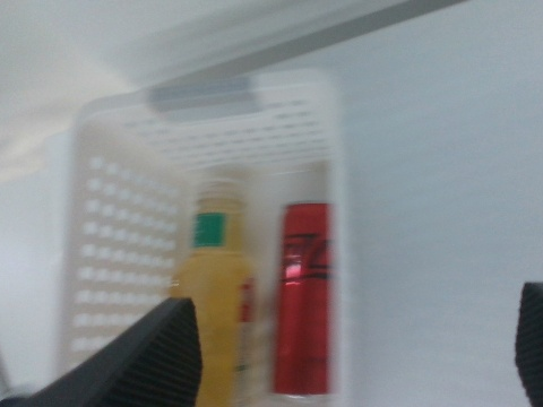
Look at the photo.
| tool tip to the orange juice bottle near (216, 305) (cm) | 26.8 |
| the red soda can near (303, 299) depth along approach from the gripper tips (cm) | 21.8 |
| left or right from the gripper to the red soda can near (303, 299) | left |
